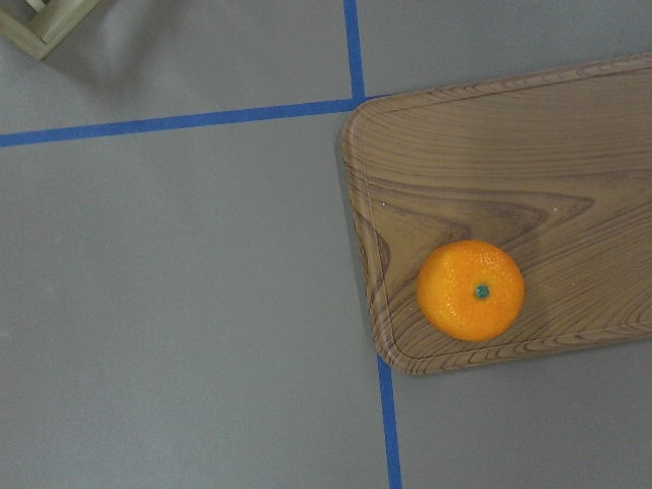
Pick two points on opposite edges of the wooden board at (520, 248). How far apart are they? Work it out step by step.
Physical size ≈ 21.3 cm
Edges: (493, 81), (538, 353)
Apparent size = √((538 - 493)² + (353 - 81)²) = 276 px
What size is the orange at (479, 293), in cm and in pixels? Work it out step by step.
Physical size ≈ 7.0 cm
Edges: (423, 266), (518, 313)
Apparent size = √((518 - 423)² + (313 - 266)²) = 106 px
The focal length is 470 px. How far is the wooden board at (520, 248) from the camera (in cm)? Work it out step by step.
Depth = focal length · physical size / apparent size = 470 · 21.3 / 276 = 36.3 cm
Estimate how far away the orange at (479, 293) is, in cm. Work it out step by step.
Depth = focal length · physical size / apparent size = 470 · 7.0 / 106 = 31.0 cm
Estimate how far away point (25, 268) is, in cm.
38.4
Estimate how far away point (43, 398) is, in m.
0.382
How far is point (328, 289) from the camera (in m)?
0.378
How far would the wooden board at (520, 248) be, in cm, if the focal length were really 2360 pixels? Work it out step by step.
Depth = focal length · physical size / apparent size = 2360 · 21.3 / 276 = 182.1 cm
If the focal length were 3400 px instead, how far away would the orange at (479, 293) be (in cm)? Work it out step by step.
Depth = focal length · physical size / apparent size = 3400 · 7.0 / 106 = 224.5 cm
